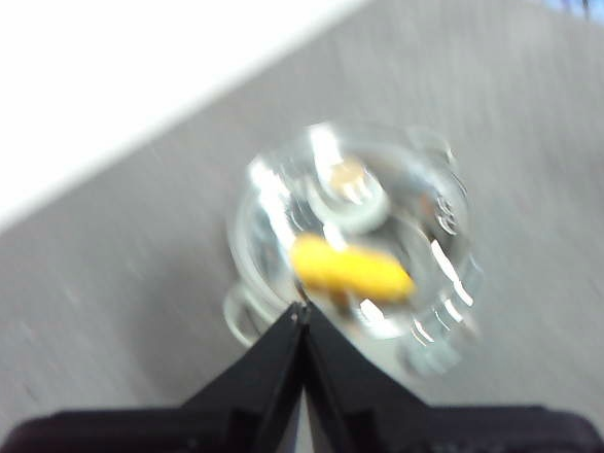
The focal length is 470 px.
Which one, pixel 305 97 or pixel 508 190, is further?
pixel 305 97

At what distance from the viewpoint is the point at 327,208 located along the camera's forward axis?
1.402 ft

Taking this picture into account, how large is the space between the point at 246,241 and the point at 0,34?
423 mm

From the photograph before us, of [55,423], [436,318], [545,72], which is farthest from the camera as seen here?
[545,72]

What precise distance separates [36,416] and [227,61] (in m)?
0.624

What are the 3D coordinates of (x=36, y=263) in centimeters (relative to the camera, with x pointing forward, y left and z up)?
(64.9, 36.6, -5.0)

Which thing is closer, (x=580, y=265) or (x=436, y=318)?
(x=436, y=318)

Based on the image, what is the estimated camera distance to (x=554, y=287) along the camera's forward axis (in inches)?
21.15

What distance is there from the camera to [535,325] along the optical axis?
51.4 centimetres

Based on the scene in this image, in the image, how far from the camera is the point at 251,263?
44.7 cm

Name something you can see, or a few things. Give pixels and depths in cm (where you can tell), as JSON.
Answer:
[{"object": "lid", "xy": [351, 234]}, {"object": "yellow corn", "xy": [351, 269], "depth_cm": 50.0}]

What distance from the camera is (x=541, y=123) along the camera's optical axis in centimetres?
68.5

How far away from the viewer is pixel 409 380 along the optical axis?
49.6 cm

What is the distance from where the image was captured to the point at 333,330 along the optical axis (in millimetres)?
109

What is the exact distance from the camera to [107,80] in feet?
2.325

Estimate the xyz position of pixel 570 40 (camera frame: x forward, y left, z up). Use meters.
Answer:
(0.777, -0.446, 0.309)

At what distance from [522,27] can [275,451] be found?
90.9 centimetres

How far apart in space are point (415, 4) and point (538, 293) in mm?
614
